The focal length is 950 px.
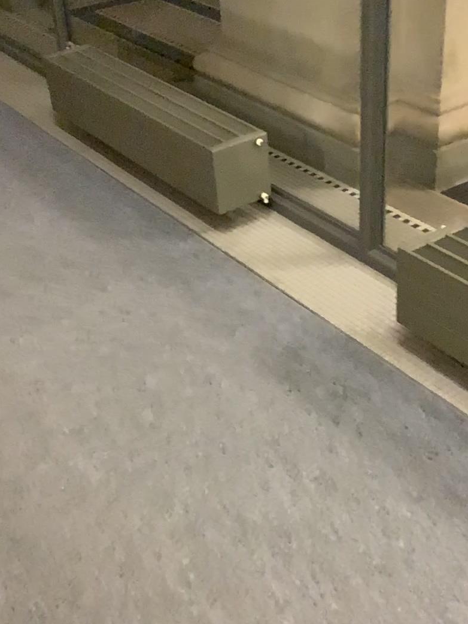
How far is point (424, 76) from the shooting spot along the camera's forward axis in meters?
3.11

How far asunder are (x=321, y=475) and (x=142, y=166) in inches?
63.6

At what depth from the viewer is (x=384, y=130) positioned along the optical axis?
3125mm

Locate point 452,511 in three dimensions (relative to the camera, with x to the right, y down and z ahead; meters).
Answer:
(0.43, 0.39, 1.86)

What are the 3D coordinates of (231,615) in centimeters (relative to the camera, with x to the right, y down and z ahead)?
(0, 54, 169)

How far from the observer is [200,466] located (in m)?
2.04

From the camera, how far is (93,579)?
1.79 meters

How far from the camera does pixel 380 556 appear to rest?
1.78m

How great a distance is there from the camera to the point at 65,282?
2774mm

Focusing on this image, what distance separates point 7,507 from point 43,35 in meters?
3.42

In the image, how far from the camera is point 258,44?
139 inches

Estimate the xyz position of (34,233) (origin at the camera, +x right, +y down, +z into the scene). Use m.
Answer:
(-0.64, -0.25, 3.06)

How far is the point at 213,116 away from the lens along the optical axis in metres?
2.99

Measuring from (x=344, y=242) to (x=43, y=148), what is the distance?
139 centimetres

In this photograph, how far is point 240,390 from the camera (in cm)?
226
